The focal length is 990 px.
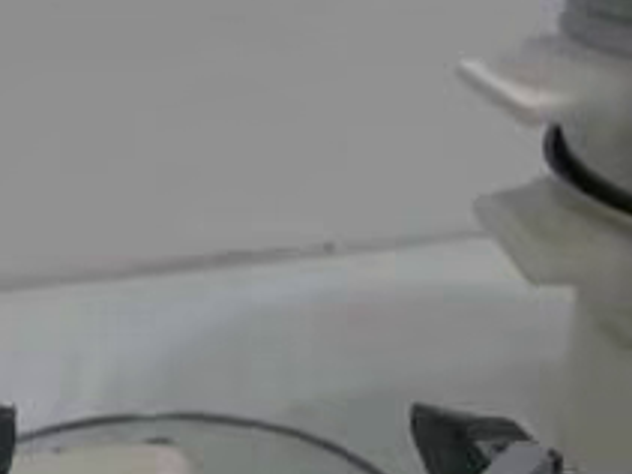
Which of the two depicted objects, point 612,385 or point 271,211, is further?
point 271,211

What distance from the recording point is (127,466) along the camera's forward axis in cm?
36.3

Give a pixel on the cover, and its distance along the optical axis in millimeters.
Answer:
(97,457), 369 millimeters

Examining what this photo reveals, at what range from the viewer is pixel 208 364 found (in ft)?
1.908

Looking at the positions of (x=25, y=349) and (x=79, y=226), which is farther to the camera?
(x=79, y=226)

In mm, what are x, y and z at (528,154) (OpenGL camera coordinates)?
(147, 59, -726)

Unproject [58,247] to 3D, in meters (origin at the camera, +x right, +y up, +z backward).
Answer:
(-0.190, -0.008, -0.706)

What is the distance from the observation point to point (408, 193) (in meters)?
0.725

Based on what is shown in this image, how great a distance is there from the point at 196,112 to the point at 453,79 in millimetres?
180

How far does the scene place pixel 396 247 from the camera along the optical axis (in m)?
0.731

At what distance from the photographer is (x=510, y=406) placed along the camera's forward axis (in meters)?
0.526

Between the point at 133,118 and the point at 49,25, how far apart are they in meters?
0.086

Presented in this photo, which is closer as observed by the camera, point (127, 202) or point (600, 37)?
point (600, 37)

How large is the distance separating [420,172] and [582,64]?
1.250ft

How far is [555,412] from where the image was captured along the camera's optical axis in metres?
0.519

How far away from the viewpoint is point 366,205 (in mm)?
724

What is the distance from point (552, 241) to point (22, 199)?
43.9cm

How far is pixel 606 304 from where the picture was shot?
1.195ft
